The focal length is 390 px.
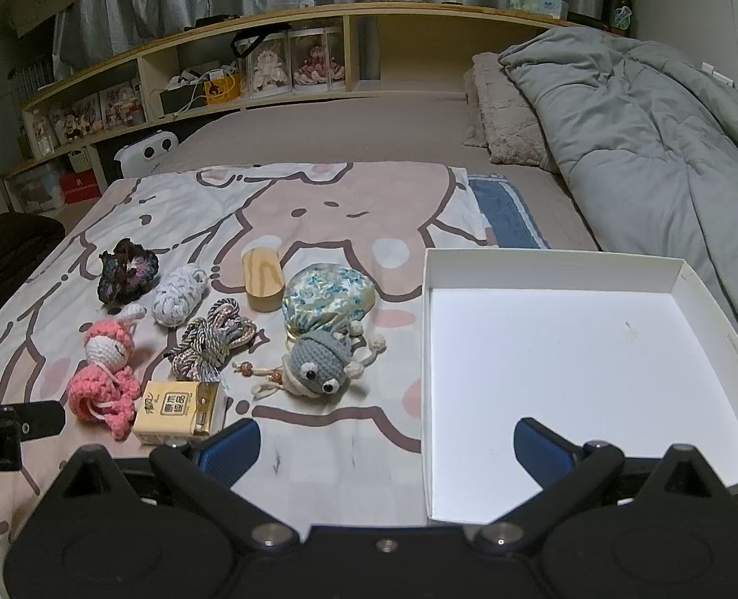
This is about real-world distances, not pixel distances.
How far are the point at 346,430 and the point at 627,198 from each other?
0.480 meters

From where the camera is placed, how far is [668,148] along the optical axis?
489mm

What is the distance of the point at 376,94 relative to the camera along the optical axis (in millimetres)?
1059

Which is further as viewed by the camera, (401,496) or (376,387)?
(376,387)

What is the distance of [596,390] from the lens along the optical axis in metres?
0.295

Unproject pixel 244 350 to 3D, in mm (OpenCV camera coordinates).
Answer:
(-121, 48, 365)

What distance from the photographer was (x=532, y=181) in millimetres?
679

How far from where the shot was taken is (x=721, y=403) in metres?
0.256

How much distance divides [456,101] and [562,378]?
949 mm

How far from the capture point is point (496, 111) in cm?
75.5

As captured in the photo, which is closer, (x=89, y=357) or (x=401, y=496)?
(x=401, y=496)

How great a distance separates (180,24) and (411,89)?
948mm

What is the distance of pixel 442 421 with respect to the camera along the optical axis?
28.8 centimetres

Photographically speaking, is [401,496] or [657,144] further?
[657,144]

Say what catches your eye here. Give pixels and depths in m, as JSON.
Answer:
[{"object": "blue-patterned pouch", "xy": [329, 293], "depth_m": 0.383}, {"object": "yellow tissue pack", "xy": [179, 407], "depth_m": 0.282}, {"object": "grey crochet creature", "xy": [317, 361], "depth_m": 0.298}, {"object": "grey duvet", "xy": [662, 131], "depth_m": 0.499}, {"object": "pink crochet doll", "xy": [105, 373], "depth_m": 0.292}, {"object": "empty white box", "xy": [703, 300], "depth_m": 0.309}]

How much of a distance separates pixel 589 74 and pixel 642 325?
1.916 ft

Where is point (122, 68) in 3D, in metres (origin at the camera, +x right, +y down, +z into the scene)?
(-0.961, -0.907, 1.105)

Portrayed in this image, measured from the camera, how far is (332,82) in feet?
3.587
